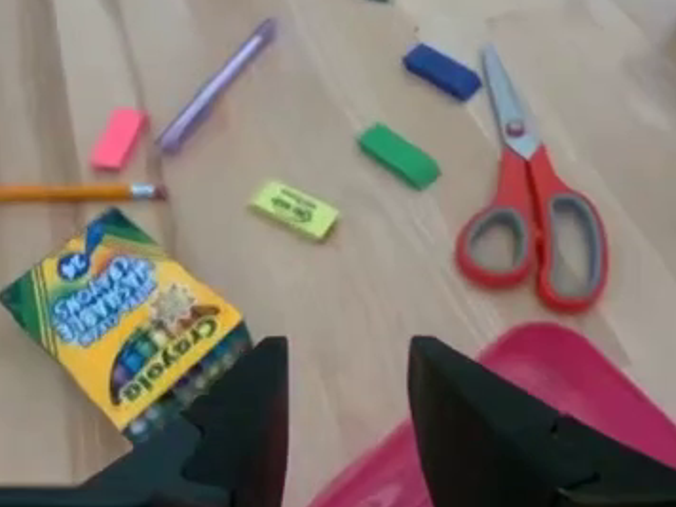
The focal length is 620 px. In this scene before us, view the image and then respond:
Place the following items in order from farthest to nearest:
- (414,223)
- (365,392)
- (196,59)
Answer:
(196,59)
(414,223)
(365,392)

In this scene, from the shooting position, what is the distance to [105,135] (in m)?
0.36

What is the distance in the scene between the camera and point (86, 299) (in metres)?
0.28

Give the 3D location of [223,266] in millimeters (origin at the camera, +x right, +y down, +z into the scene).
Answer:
(-60, 7, 317)

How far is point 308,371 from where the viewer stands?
0.29m

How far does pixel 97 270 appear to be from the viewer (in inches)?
11.23

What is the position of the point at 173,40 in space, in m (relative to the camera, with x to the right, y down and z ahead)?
(-0.112, -0.145, 0.410)

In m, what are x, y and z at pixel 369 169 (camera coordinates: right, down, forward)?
(0.017, -0.048, 0.354)

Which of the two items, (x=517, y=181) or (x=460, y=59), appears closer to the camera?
(x=517, y=181)

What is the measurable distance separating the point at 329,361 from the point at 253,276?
0.198 feet

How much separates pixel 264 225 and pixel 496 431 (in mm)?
269

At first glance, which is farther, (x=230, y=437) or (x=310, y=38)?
(x=310, y=38)

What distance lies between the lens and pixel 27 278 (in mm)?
280

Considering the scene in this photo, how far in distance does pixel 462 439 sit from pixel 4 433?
0.839 ft

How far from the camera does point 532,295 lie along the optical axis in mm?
314

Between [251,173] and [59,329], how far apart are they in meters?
0.14

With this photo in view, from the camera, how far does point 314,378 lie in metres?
0.29

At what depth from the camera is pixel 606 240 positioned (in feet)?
1.05

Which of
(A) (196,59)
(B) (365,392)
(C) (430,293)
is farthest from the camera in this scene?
(A) (196,59)

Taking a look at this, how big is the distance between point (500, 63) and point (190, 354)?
10.68 inches

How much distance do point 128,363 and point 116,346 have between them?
1.1 centimetres

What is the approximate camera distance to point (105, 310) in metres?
0.28

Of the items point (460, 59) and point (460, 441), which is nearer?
point (460, 441)
